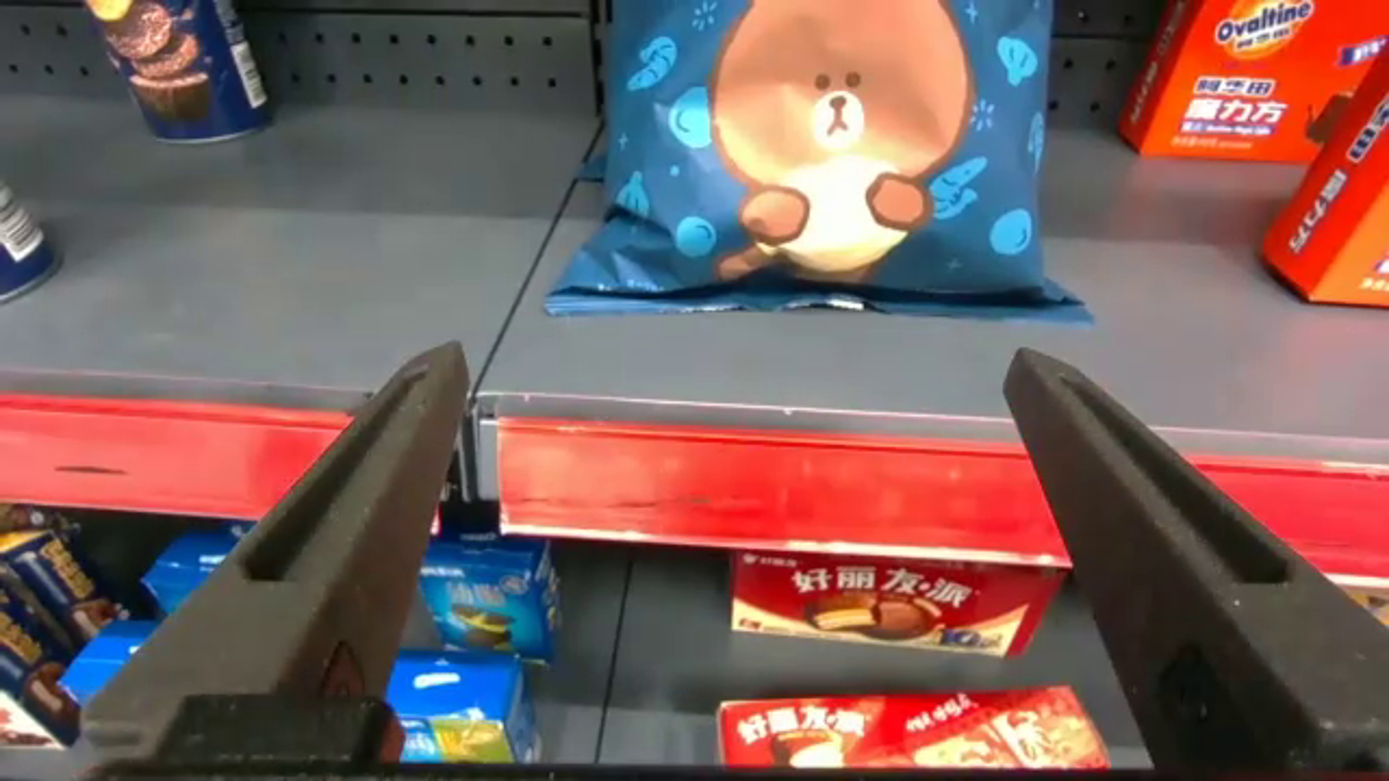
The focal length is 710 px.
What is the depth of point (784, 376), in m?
0.25
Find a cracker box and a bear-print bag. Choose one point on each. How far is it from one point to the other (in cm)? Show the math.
Cracker box: pixel (947, 606), depth ≈ 55.9 cm
Bear-print bag: pixel (827, 122), depth ≈ 23.6 cm
Gap across the image ≈ 30.5 cm
Depth gap = 55.9 − 23.6 = 32.3 cm
Straight-line distance = √(gap across the image² + depth gap²) = √(30.5² + 32.3²) = 44.4 cm
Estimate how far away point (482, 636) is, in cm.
57.6
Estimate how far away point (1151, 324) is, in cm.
27.8
